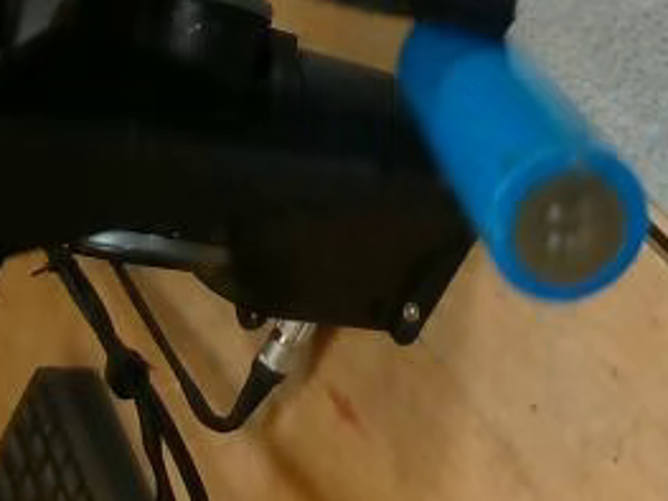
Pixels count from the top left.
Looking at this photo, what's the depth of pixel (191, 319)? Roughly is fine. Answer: 0.70 metres
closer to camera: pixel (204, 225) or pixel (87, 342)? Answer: pixel (204, 225)
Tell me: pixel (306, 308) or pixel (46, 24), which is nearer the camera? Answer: pixel (46, 24)
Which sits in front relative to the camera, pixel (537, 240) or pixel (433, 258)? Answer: pixel (537, 240)
